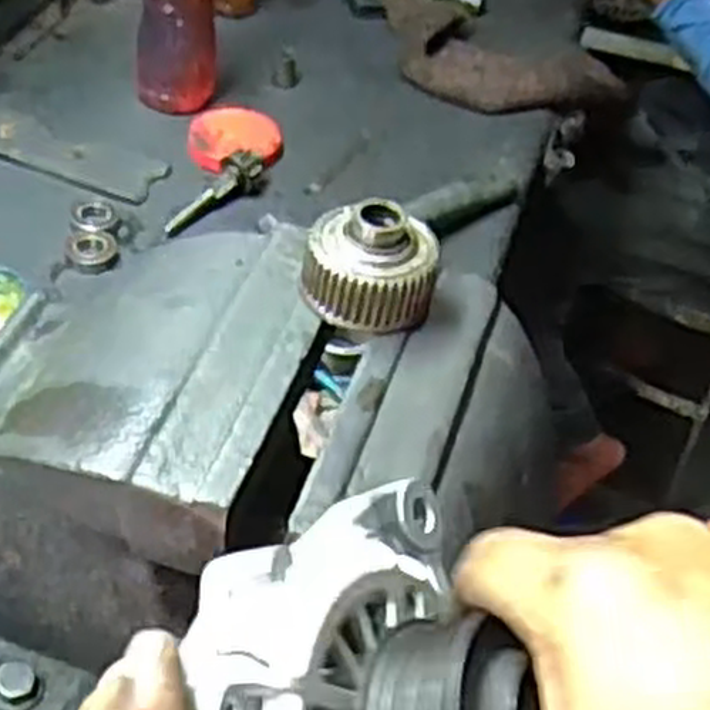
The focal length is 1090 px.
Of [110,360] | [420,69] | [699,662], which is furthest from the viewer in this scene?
[420,69]

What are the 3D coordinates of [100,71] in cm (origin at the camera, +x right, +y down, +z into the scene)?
(-25.4, -28.0, 108.3)

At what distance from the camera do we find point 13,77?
1059 mm

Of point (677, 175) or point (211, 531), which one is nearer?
point (211, 531)

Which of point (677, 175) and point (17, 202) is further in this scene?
point (677, 175)

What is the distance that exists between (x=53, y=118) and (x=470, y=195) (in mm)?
393

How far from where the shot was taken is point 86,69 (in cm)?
108.1

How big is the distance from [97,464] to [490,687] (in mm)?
241

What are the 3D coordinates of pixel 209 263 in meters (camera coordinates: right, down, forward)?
(-0.075, -0.046, 0.559)

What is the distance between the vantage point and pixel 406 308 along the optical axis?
1.699ft

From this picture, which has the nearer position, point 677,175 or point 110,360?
point 110,360

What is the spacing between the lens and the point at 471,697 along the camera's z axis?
0.870ft

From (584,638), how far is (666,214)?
115.6 centimetres

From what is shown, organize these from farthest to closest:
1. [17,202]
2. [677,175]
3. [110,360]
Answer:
1. [677,175]
2. [17,202]
3. [110,360]

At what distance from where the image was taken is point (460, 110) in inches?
43.26

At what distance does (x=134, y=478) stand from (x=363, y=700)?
0.204 meters

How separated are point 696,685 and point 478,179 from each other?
80.6 cm

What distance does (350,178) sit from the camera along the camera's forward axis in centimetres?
102.0

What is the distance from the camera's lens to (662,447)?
1605mm

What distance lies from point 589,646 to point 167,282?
358mm

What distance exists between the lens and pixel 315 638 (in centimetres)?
27.6

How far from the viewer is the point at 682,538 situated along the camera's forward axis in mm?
262

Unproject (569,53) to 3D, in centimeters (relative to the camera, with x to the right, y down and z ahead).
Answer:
(21.2, -30.3, 117.9)
